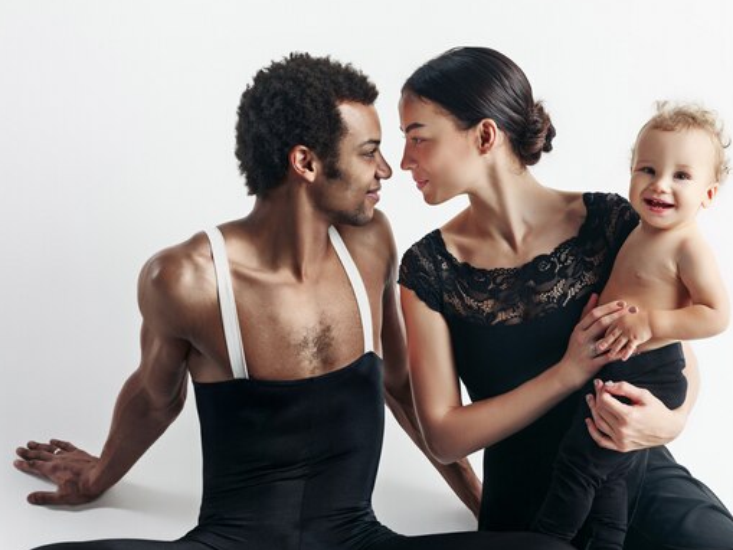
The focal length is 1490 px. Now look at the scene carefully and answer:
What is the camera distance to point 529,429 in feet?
11.7

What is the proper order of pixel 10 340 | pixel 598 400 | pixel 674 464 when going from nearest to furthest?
pixel 598 400
pixel 674 464
pixel 10 340

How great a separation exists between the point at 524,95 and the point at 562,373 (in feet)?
2.13

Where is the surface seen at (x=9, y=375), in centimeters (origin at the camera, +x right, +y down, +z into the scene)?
(-111, 31, 466)

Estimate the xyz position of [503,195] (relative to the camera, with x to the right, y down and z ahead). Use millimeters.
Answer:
(318, -186, 3469)

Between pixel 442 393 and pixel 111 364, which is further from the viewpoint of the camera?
pixel 111 364

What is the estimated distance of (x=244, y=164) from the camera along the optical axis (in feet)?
11.5

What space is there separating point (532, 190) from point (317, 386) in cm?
68

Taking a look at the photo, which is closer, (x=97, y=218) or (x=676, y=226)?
(x=676, y=226)

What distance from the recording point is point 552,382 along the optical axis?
3.36 metres

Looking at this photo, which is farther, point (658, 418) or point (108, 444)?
point (108, 444)

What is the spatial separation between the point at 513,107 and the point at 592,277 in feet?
1.43

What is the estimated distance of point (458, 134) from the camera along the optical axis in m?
3.41

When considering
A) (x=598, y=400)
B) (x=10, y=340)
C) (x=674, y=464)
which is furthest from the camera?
(x=10, y=340)

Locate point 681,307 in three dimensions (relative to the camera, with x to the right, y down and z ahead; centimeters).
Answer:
(71, 7, 336)

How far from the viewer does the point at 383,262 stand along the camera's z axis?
3.69 meters

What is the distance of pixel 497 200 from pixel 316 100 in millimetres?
483

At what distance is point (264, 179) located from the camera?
347cm

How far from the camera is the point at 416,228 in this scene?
15.9 feet

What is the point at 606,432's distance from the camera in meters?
3.30

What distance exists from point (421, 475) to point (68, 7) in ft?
6.33

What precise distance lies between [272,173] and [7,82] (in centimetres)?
174

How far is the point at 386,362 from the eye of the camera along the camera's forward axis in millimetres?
3925
